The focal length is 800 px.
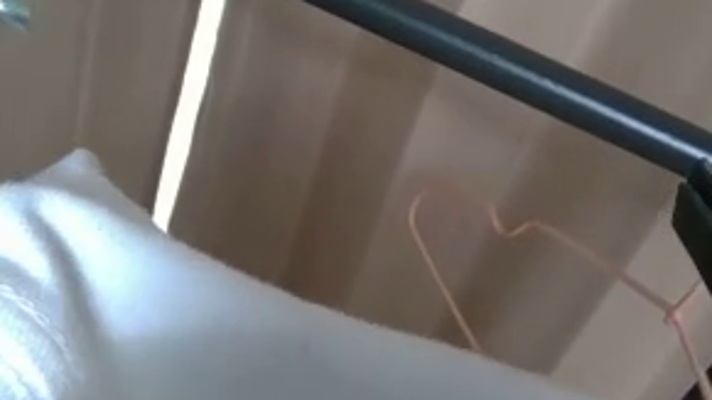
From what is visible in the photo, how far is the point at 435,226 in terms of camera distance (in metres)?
0.683

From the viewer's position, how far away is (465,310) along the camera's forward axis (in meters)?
0.724

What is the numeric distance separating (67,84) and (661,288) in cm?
56.1

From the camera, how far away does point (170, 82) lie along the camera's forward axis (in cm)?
70.3

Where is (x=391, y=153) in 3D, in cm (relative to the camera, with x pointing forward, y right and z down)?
(66.5, 3.1, -4.1)

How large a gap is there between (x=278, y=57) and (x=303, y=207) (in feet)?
0.477

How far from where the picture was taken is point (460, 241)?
2.241ft

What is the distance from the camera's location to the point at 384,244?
71.3 centimetres

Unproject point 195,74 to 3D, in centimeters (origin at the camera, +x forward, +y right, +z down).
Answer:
(69.2, -14.0, -11.1)

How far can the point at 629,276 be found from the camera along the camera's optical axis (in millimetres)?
647

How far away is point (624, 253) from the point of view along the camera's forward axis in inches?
25.17

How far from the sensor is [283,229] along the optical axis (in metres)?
0.749

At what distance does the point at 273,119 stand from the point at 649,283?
34.7cm

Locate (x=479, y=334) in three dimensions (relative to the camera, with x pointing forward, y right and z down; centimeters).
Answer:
(73.5, 11.7, 12.5)

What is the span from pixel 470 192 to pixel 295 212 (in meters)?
0.170

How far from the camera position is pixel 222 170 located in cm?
73.0

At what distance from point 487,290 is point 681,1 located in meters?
0.291

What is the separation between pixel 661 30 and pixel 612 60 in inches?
1.51
